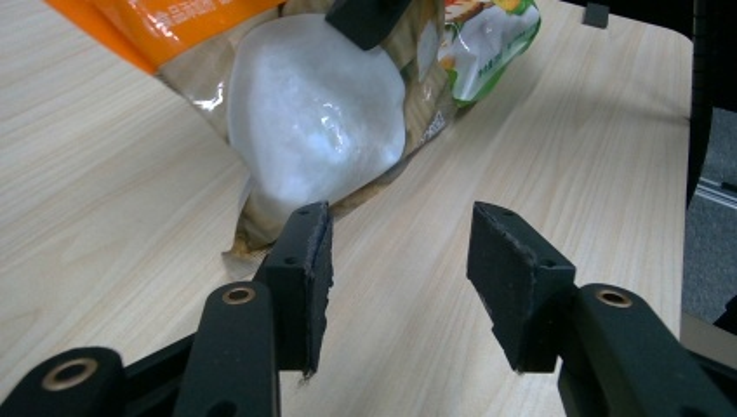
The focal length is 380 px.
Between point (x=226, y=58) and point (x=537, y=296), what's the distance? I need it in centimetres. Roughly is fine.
It's about 11 centimeters.
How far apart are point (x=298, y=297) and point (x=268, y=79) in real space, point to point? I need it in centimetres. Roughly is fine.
Somewhere around 9 centimeters.
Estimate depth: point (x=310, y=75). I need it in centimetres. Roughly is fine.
It's roughly 14 centimeters from the lens.
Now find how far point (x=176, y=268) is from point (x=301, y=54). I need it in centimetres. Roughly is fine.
That's roughly 11 centimeters.
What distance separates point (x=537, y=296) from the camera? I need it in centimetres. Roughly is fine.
Depth: 7 centimeters.
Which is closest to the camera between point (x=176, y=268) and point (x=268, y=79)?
point (x=268, y=79)
